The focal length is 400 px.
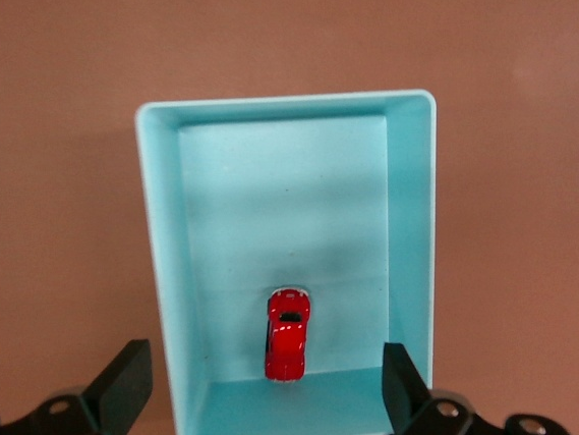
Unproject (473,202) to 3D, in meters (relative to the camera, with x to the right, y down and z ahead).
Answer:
(0.209, -0.017, 0.442)

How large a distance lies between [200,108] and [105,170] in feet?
0.491

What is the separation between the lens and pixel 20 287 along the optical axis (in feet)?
1.391

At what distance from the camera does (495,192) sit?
17.37 inches

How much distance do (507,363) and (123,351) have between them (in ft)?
1.627

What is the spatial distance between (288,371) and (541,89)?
41.7 centimetres

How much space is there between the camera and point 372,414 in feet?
1.326

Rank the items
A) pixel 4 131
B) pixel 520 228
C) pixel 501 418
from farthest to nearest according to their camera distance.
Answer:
pixel 501 418, pixel 520 228, pixel 4 131

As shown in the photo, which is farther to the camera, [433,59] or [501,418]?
[501,418]

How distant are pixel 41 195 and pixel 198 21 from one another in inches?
9.42

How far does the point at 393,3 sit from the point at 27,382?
0.569 m

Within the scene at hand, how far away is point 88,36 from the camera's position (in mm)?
382

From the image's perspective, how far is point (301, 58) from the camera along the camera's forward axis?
39.9cm

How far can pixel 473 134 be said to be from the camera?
0.427 meters

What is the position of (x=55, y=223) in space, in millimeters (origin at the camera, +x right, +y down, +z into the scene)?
(-245, 6, 414)

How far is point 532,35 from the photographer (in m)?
0.411

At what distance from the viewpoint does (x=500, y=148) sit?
1.417 feet

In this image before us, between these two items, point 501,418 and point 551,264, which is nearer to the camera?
point 551,264

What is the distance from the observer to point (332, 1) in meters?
0.391

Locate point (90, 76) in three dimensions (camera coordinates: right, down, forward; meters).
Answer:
(-0.198, -0.140, 0.389)

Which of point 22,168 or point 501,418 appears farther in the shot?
point 501,418

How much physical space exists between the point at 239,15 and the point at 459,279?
1.237 ft

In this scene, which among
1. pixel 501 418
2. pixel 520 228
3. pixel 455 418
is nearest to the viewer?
pixel 455 418
